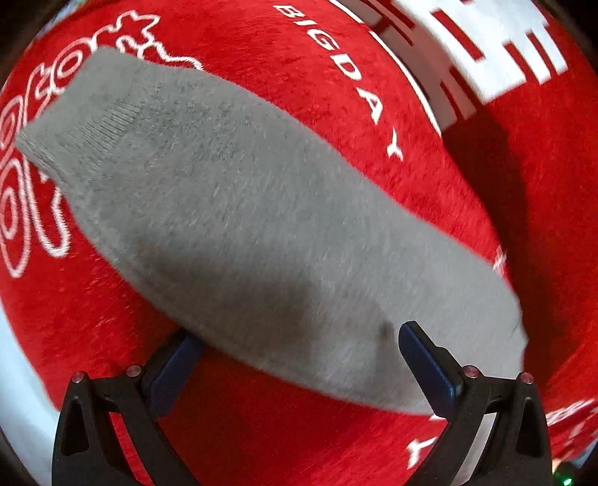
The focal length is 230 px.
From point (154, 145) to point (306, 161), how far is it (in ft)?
0.243

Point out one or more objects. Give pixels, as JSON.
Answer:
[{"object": "cuff", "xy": [86, 119]}]

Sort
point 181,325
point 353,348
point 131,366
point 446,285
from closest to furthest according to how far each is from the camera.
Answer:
point 131,366 < point 181,325 < point 353,348 < point 446,285

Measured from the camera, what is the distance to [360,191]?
121 millimetres

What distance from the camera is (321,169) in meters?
0.111

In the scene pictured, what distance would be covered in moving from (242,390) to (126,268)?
0.079 meters

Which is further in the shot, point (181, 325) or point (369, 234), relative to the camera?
point (369, 234)

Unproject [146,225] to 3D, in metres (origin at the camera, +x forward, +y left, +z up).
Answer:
(0.080, 0.063, 0.012)

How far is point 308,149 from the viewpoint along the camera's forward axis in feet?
0.355

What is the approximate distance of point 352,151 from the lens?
126 millimetres

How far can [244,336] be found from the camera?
93 millimetres

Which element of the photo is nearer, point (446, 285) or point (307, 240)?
point (307, 240)

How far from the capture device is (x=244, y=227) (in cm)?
9.5

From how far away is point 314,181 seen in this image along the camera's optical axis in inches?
4.29

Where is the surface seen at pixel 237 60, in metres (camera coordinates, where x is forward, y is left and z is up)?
(0.096, 0.036, 0.113)

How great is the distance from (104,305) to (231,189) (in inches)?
3.18

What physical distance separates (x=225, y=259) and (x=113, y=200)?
0.059 metres

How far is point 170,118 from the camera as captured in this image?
82 mm
